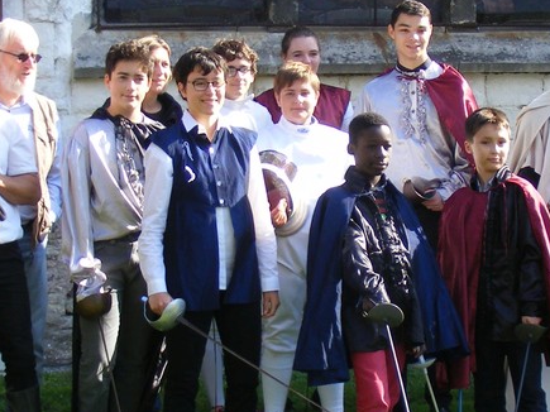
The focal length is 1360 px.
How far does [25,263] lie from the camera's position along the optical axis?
636 cm

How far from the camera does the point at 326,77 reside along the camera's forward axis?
30.9 ft

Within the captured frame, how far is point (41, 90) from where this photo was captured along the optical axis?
9.04 meters

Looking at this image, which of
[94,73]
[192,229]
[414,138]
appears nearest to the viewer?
[192,229]

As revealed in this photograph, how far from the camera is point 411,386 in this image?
26.7ft

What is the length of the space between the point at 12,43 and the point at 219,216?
4.82ft

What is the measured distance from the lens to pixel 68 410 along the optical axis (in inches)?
297

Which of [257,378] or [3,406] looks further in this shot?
[3,406]

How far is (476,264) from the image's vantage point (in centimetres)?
592

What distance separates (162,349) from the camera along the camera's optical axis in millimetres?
6165

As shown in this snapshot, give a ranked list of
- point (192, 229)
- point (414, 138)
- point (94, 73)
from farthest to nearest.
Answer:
point (94, 73) → point (414, 138) → point (192, 229)

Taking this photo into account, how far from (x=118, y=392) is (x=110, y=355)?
26 cm

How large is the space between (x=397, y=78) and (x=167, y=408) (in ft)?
7.23

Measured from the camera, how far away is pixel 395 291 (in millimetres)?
5653

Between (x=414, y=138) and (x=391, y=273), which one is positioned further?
(x=414, y=138)

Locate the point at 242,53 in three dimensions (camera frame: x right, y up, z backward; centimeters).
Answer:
(-16, 76, -677)

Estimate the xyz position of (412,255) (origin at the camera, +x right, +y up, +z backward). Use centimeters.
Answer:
(58, -21, -573)

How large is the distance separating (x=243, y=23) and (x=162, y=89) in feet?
10.4

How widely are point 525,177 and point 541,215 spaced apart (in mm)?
392

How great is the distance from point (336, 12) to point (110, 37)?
5.48 feet

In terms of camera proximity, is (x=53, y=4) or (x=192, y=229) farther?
(x=53, y=4)

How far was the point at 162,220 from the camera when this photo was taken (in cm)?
555

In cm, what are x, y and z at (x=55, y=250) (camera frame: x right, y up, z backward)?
(-147, -30, -907)
